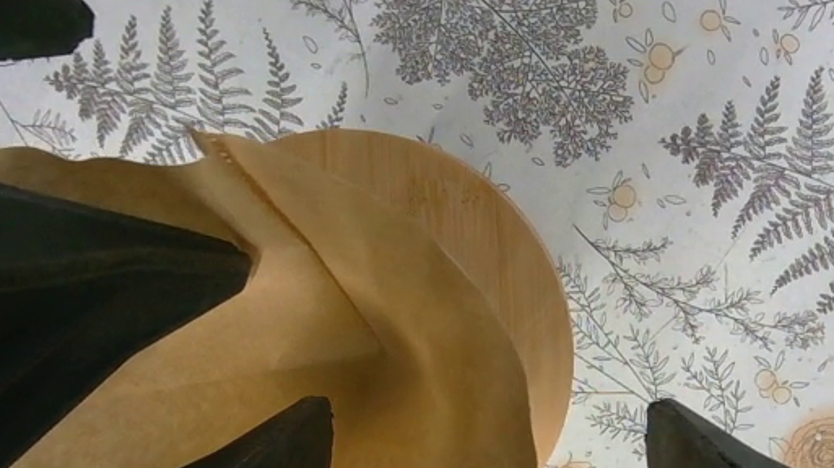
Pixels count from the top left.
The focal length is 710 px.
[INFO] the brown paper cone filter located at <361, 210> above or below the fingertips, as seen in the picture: above
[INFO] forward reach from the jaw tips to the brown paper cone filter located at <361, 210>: 1.2 cm
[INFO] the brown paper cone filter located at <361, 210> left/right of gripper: left
